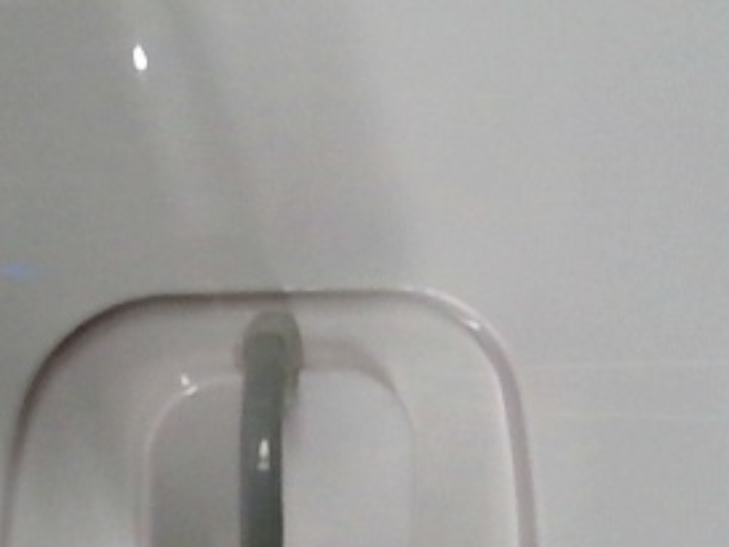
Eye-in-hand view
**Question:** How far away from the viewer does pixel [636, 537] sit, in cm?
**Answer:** The camera is 19.9 cm from pixel [636, 537].

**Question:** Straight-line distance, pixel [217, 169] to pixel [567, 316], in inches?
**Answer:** Approximately 2.8 in.

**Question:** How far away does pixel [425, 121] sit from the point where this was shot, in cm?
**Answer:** I'd say 18.8 cm.

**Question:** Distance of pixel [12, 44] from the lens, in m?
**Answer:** Pixel [12, 44] sits about 0.173 m away.

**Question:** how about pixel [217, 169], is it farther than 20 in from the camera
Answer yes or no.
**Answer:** No.

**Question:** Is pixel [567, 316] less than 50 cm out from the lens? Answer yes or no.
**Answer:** Yes.

